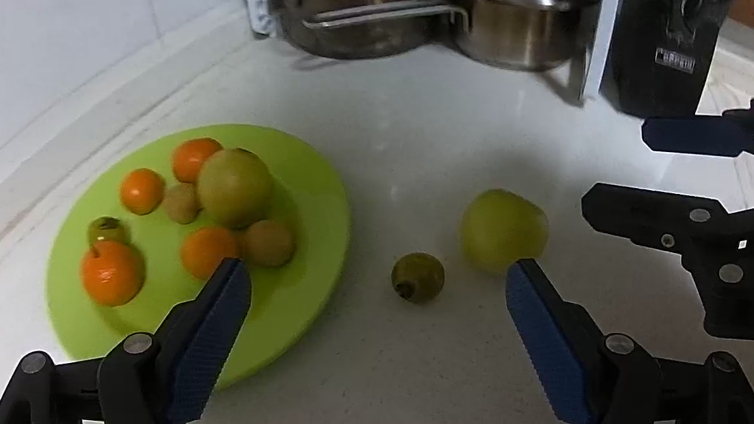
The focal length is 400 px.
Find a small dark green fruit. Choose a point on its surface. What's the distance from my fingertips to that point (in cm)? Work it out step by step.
Where the fingertips would meet: pixel (377, 261), depth ≈ 13.1 cm
Small dark green fruit: pixel (417, 277), depth ≈ 20.0 cm
Forward = object depth - fingertip depth = 20.0 - 13.1 = 6.9 cm
Right of the fingertips ≈ 2.0 cm
Down from the fingertips ≈ 2.7 cm
Straight-line distance = √(forward² + right² + down²) = √(6.9² + 2.0² + 2.7²) = 7.7 cm
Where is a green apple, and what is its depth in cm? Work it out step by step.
Pixel: (502, 231)
Opposite edges: (490, 274), (516, 194)
Size in pixels = √((516 - 490)² + (274 - 194)²) = 84 px
True size ≈ 4.5 cm
Depth = focal length · true size / size in pixels = 400 · 4.5 / 84 = 21.4 cm
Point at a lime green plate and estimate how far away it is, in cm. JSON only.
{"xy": [318, 223], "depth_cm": 23.9}
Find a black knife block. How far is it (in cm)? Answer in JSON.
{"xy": [671, 27], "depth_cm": 27.4}
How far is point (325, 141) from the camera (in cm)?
32.4
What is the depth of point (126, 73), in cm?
34.7
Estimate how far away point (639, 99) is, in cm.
32.3
